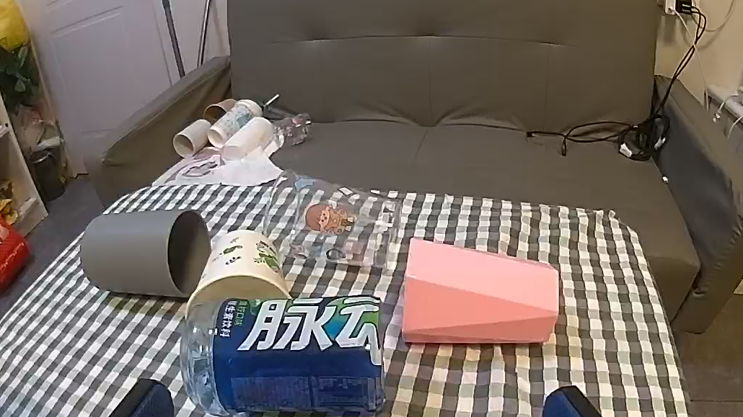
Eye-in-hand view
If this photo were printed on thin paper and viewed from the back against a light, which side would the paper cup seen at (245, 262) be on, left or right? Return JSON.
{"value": "right"}
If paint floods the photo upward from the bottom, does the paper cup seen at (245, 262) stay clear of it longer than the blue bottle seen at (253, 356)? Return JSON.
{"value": "yes"}
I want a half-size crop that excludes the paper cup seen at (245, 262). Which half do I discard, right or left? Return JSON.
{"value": "left"}
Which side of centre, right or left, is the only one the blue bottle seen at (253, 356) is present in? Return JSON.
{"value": "left"}
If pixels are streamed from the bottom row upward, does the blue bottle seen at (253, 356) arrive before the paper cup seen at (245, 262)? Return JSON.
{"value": "yes"}
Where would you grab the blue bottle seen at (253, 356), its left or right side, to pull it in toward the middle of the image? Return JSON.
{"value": "right"}
